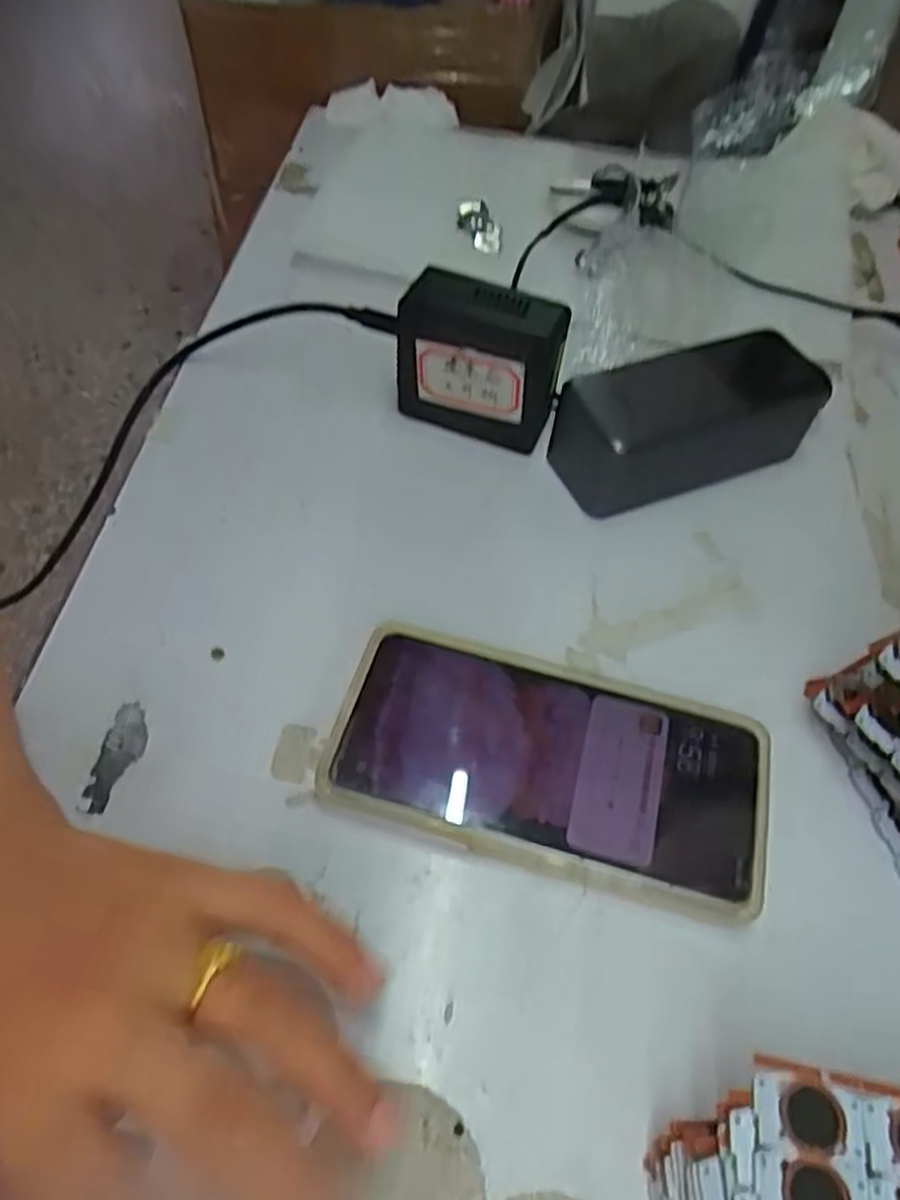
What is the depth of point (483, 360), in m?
0.379
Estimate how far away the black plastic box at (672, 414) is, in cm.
39.3
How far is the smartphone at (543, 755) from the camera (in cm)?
30.7
